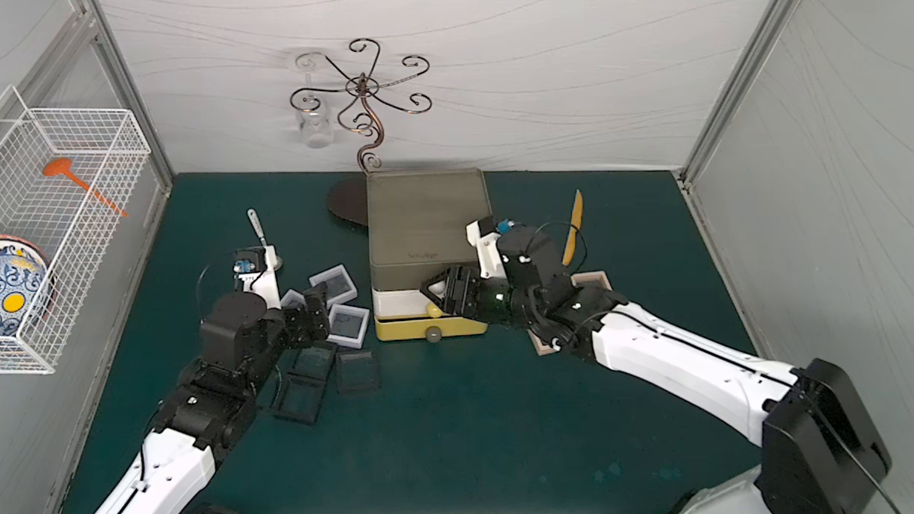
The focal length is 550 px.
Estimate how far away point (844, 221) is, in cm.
83.7
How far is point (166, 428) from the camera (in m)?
0.543
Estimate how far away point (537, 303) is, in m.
0.643
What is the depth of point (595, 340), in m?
0.588
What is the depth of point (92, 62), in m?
0.991
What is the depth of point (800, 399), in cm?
47.8
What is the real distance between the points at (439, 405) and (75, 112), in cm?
70.0
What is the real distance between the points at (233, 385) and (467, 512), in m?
0.421
